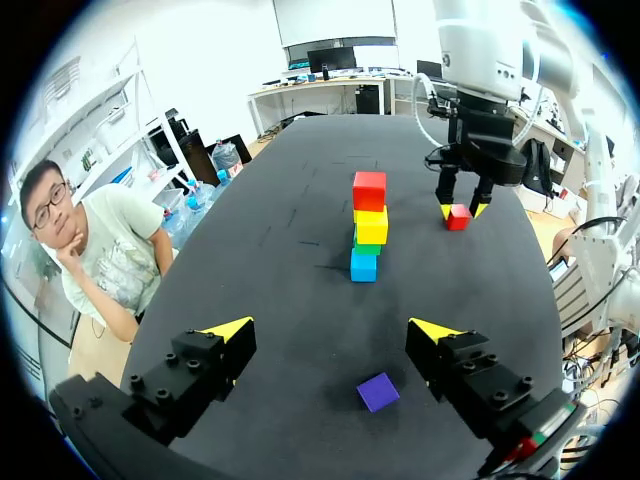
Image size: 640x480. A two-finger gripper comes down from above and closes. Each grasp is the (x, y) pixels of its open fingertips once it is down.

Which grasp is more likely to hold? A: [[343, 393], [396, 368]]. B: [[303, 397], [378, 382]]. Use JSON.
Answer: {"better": "A", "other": "finger_hits_object"}

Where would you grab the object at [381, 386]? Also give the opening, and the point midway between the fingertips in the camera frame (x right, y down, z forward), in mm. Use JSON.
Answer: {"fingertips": [[353, 404], [398, 379]], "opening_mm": 52, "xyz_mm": [46, 147, 168]}

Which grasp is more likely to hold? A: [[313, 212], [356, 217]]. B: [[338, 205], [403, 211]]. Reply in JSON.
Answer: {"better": "B", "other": "slips"}

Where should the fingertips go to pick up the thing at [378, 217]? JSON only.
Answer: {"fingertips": [[343, 209], [396, 210]]}

